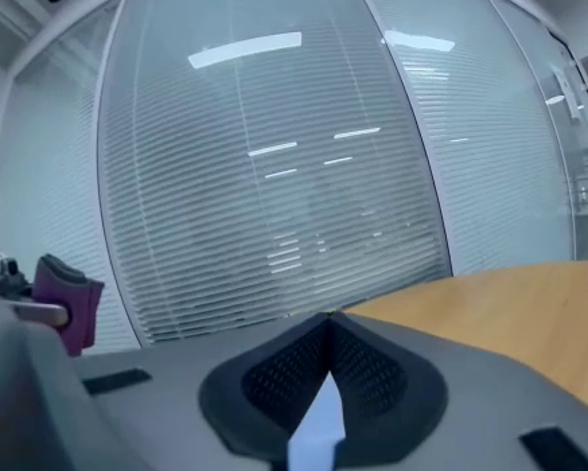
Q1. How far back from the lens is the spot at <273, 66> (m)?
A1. about 0.535 m

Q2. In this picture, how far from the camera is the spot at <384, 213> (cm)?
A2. about 56.4 cm

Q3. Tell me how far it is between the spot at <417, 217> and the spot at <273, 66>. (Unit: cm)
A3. about 67.9 cm

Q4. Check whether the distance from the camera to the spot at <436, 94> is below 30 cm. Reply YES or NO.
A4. NO

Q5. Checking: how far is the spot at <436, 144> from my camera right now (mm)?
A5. about 529 mm

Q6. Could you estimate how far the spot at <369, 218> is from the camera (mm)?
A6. about 567 mm

